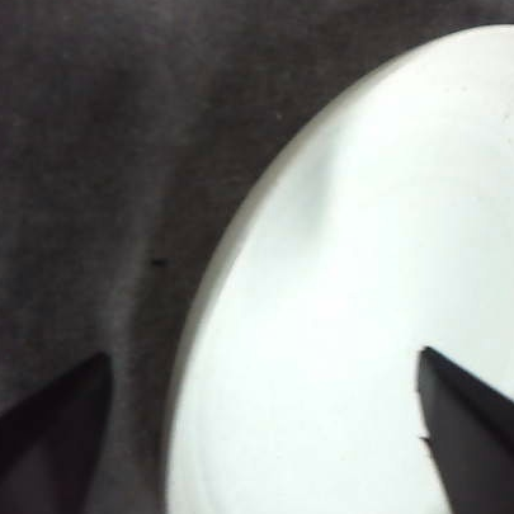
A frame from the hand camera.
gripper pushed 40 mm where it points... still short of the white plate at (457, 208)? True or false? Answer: true
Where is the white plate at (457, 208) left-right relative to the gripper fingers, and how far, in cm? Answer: For the white plate at (457, 208): 6.1 cm to the right.
